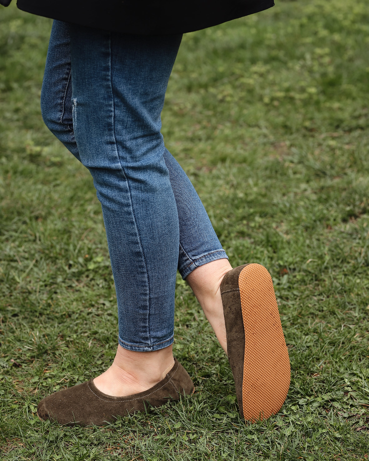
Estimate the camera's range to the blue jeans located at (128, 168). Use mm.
1030 millimetres
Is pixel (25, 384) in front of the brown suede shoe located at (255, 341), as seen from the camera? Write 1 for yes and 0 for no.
0
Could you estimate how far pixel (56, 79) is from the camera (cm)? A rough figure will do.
110 centimetres
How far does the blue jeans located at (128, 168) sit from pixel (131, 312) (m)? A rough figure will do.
0.24 metres
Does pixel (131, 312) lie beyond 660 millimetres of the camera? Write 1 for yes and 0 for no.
1
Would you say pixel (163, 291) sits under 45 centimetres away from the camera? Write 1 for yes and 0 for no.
0
